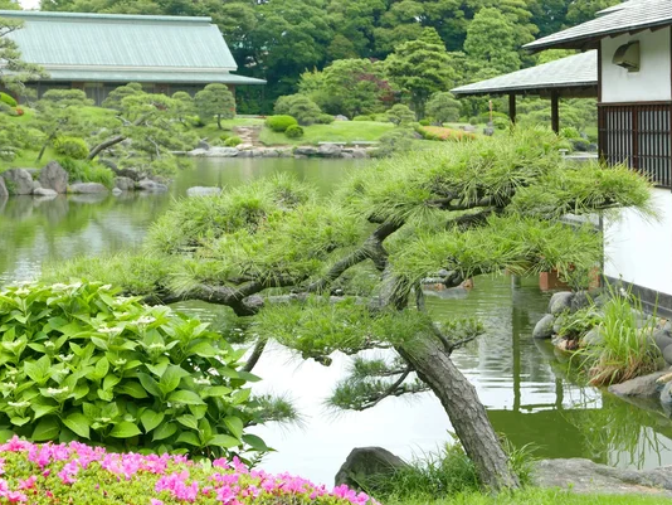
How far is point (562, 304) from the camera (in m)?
10.953
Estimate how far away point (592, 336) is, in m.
9.387
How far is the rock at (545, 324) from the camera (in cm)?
1066.4
